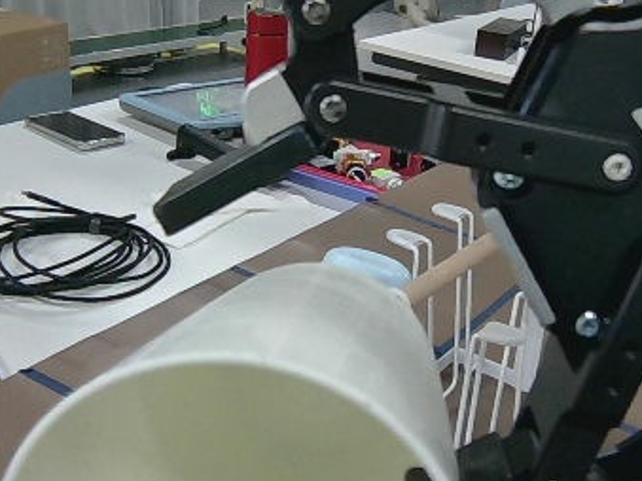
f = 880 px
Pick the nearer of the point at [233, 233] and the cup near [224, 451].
The closer one is the cup near [224, 451].
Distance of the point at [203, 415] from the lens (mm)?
206 mm or so.
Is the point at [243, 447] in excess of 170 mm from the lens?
Yes
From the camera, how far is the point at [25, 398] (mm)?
671 mm or so.
